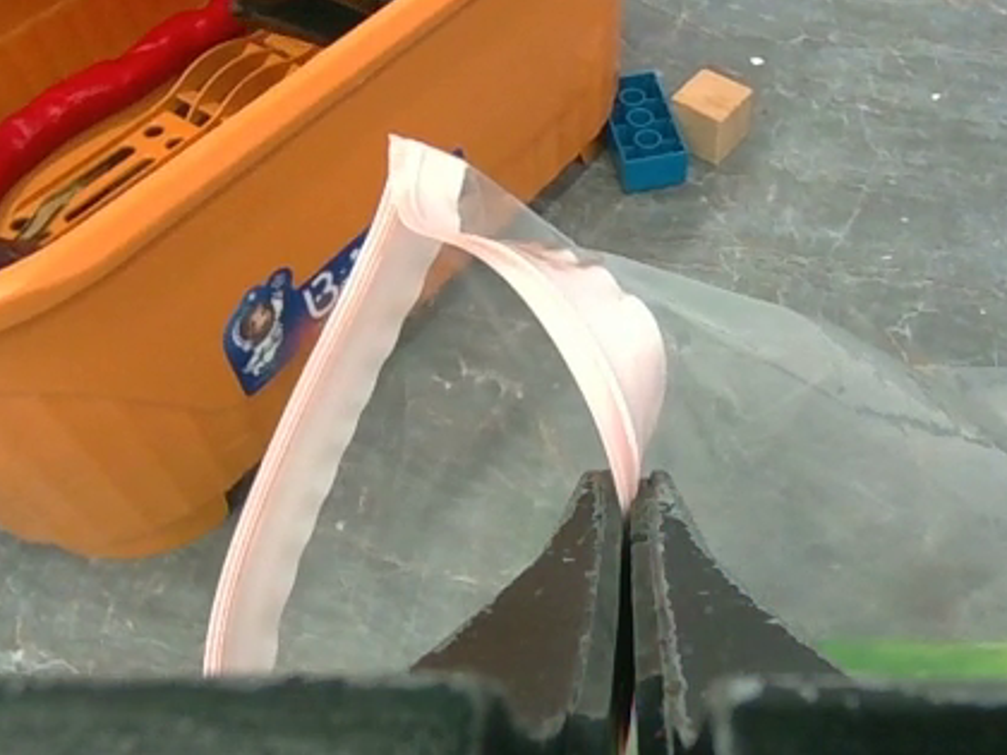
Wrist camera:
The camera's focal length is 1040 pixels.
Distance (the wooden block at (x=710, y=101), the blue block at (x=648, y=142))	4 centimeters
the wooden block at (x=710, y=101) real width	4 centimeters
